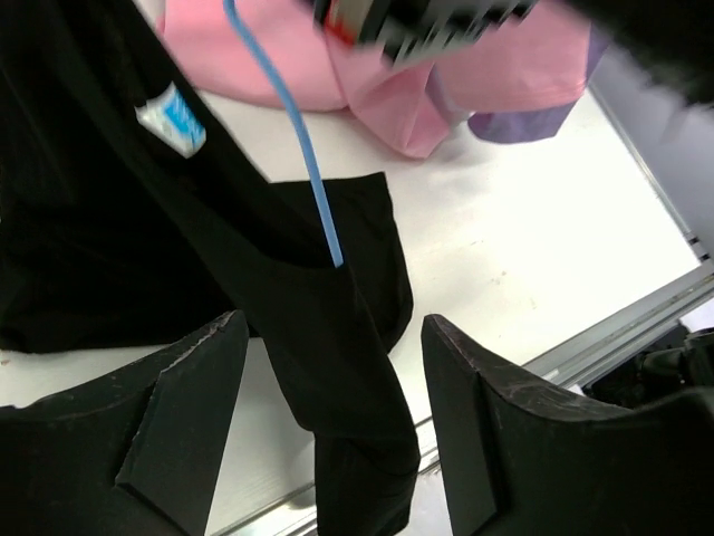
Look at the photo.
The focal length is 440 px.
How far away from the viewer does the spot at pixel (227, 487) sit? Approximately 39.2 centimetres
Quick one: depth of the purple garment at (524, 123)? Approximately 46.6 centimetres
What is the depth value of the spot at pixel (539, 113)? Approximately 45.5 centimetres
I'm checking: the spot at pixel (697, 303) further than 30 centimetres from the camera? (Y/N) Y
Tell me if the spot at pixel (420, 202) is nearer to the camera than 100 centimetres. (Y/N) Y
